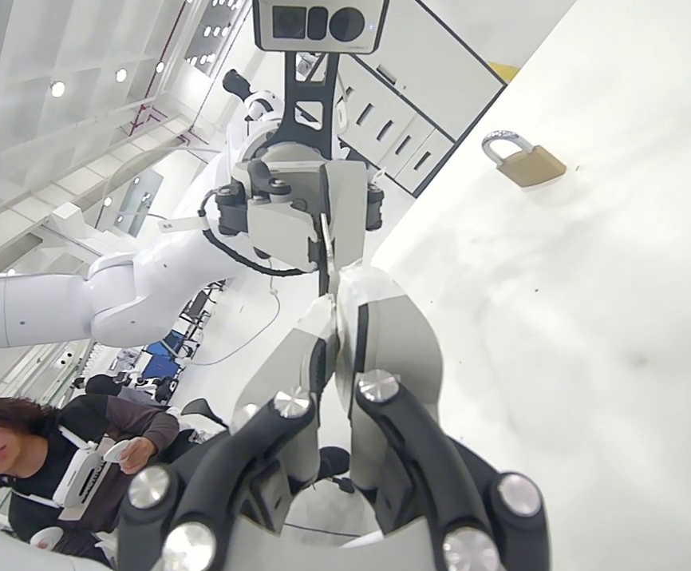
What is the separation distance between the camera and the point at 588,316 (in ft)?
0.751

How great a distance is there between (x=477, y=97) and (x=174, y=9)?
5486mm

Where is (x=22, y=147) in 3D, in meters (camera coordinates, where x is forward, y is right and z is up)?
(4.133, -3.808, 1.650)

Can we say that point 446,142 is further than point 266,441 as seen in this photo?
Yes

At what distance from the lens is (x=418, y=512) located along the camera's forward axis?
0.231ft

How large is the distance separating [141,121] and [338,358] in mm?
7120

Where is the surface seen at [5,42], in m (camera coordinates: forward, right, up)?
(3.227, -3.214, 2.325)

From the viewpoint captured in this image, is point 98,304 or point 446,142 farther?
point 446,142

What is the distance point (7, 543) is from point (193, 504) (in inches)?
17.76

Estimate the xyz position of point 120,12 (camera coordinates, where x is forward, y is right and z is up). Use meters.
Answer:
(4.518, -2.801, 3.446)

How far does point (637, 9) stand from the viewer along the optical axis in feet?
1.110

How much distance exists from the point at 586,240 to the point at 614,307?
5.9cm

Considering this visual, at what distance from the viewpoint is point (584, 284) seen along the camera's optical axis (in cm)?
24.4

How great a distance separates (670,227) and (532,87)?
286mm

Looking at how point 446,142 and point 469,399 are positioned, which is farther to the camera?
point 446,142

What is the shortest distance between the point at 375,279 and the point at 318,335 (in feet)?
0.071

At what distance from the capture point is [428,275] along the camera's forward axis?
1.372 feet

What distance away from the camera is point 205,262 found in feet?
1.213

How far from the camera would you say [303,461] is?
0.276 ft

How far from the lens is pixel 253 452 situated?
2.83 inches

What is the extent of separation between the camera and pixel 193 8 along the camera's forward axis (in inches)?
220.45

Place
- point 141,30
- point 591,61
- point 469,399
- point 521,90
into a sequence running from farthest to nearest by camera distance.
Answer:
point 141,30, point 521,90, point 591,61, point 469,399

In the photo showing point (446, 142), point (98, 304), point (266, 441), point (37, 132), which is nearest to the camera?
point (266, 441)
